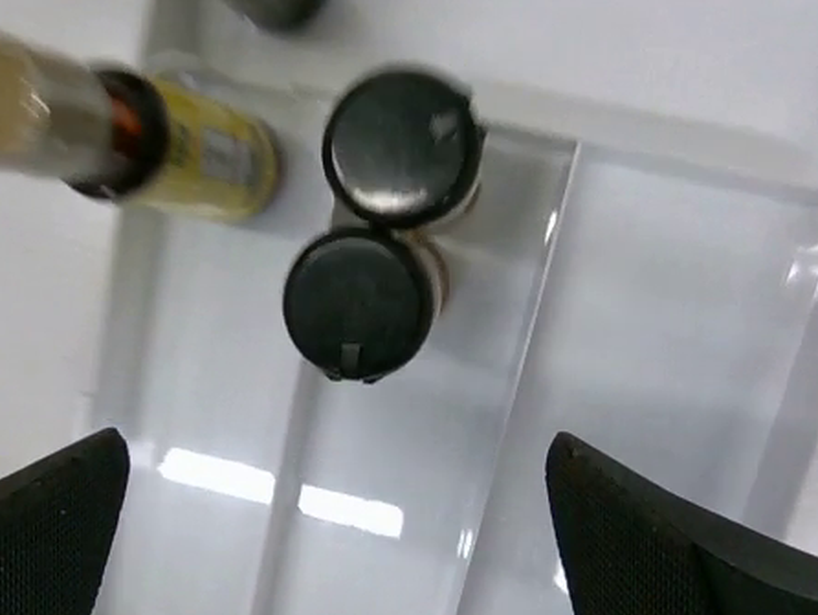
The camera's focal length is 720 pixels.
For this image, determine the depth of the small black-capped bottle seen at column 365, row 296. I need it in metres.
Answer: approx. 0.187 metres
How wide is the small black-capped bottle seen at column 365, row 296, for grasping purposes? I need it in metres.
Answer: approx. 0.040 metres
